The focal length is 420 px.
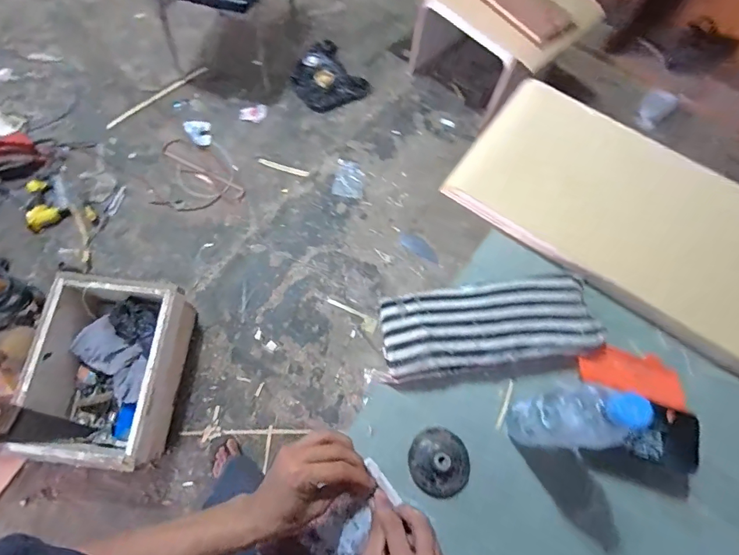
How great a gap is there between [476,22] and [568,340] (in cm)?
170.2

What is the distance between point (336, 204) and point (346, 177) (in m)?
0.129

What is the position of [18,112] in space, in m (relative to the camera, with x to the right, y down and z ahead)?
(-1.610, -0.756, 1.833)

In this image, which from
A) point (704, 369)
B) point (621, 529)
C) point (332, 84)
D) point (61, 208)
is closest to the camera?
point (621, 529)

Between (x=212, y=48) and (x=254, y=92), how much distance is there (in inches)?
15.42

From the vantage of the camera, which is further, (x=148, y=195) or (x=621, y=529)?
(x=148, y=195)

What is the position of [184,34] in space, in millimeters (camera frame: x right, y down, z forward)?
(-838, -1100, 1863)

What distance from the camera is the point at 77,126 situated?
5.711ft

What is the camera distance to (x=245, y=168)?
68.24 inches

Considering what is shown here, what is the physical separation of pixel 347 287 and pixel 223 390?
0.561m

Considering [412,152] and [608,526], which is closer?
[608,526]

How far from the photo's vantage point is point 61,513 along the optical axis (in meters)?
1.231

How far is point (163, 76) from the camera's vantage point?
1.895m

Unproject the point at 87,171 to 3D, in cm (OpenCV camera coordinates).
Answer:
(-115.2, -43.1, 164.7)

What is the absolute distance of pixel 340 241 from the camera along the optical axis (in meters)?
1.638

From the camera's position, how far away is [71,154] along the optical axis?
5.444ft

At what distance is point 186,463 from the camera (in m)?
1.303

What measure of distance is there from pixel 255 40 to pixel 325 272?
1.084m

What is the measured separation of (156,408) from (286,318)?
20.08 inches

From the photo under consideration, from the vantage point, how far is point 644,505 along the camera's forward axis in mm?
601

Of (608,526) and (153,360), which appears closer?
(608,526)

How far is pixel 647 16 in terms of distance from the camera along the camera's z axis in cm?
202.2

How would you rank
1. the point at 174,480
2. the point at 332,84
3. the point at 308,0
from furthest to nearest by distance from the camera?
the point at 308,0
the point at 332,84
the point at 174,480
